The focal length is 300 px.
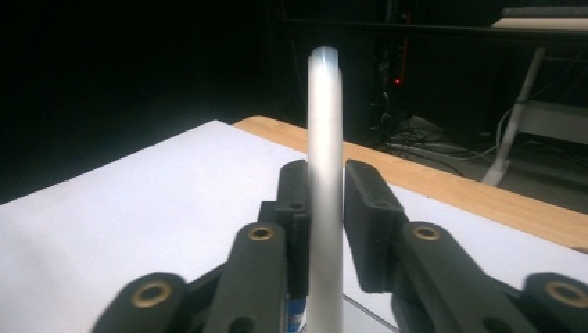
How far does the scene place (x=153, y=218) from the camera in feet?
1.086

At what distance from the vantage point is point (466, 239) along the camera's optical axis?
0.284 m

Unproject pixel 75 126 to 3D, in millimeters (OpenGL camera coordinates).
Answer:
(-534, 99, -732)

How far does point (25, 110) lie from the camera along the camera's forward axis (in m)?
0.644

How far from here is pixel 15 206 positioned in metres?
0.359

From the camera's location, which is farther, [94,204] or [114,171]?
[114,171]

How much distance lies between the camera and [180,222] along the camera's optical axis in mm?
324

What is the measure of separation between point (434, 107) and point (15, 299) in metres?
2.029

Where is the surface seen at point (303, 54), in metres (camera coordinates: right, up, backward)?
(0.047, 0.539, -1.439)

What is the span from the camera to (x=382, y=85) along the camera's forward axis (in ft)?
6.037

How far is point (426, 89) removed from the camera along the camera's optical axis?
188.0 cm

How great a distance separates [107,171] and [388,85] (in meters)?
1.832

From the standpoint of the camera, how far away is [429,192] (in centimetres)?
37.9

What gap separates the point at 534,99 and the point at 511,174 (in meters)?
0.393

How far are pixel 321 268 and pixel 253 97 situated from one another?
4.062 feet

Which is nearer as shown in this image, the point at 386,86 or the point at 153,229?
the point at 153,229

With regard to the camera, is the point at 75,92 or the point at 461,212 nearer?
the point at 461,212
